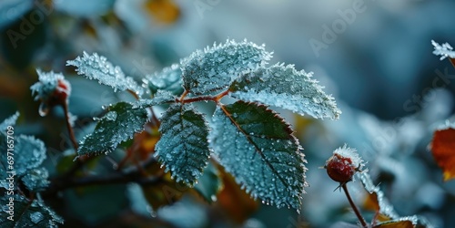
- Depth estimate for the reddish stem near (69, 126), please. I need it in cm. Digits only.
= 30.2
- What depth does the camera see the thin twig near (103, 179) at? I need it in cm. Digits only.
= 31.5
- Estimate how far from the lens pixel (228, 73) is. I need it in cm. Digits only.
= 26.2
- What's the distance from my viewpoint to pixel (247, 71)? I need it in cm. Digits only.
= 26.1
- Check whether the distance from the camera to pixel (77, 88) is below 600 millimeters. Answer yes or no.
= yes
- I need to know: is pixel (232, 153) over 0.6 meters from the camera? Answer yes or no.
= no
